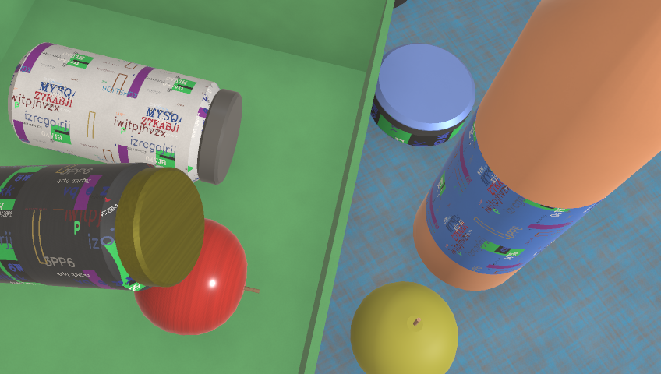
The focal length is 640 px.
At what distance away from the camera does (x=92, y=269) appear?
1.098ft

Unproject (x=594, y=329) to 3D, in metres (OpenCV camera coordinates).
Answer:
(0.197, 0.107, 0.480)

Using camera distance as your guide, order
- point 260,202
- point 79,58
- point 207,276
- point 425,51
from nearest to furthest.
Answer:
1. point 207,276
2. point 79,58
3. point 260,202
4. point 425,51

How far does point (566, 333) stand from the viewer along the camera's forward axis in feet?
1.564

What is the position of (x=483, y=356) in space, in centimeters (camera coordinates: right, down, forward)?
(11.0, 12.2, 46.2)

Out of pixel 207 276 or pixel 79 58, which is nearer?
pixel 207 276

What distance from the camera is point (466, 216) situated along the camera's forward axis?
1.303 feet

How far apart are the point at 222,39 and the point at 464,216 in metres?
0.276

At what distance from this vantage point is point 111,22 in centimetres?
54.8

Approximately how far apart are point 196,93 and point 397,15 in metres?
0.234

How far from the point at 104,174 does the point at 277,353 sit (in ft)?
0.590

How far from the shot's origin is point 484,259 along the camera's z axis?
1.394 feet

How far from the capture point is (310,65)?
552mm

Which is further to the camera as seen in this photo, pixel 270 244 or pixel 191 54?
pixel 191 54

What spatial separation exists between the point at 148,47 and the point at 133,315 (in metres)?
0.229

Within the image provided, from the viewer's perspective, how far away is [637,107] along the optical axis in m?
0.266

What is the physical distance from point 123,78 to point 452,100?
250mm

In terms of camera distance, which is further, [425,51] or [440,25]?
[440,25]

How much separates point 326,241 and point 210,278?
11.8 cm

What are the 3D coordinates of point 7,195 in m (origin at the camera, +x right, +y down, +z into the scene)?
(-0.177, 0.005, 0.352)

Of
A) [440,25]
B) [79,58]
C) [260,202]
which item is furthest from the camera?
[440,25]

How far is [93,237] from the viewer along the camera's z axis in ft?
1.070

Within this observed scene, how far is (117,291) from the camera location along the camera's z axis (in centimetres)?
45.0
